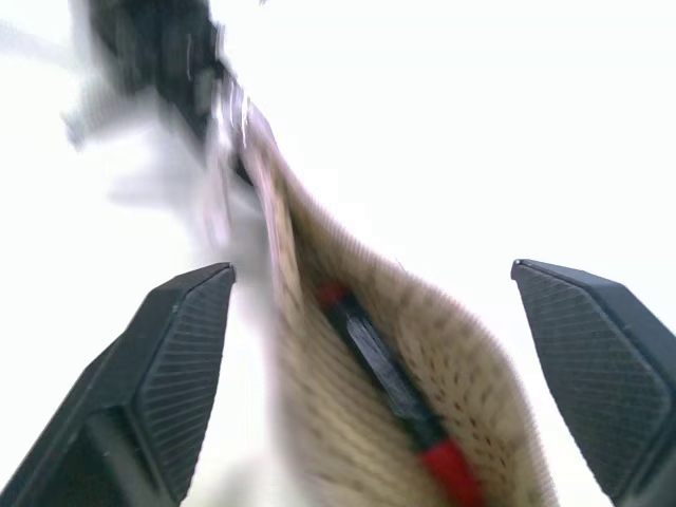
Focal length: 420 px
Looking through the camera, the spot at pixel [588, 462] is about 74 mm away.
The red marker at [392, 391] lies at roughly 168 mm from the camera.
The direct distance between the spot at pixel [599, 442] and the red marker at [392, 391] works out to 103 mm.
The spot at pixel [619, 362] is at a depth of 64 mm.
